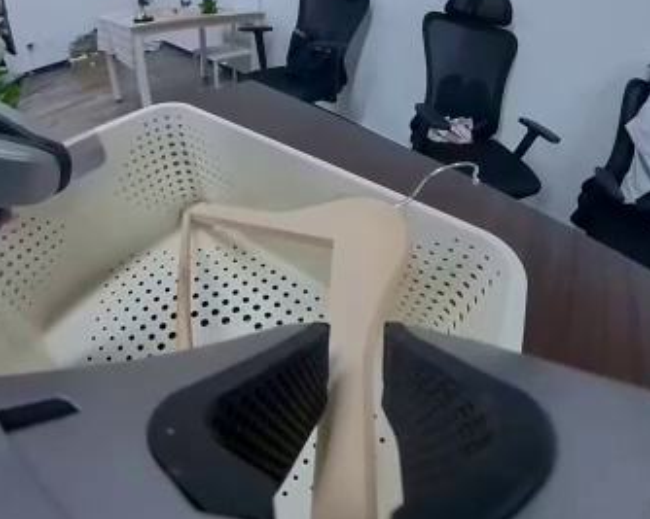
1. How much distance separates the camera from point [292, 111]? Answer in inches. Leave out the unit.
22.8
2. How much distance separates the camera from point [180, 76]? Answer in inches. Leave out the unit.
97.9
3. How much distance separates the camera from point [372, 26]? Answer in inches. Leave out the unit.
56.3
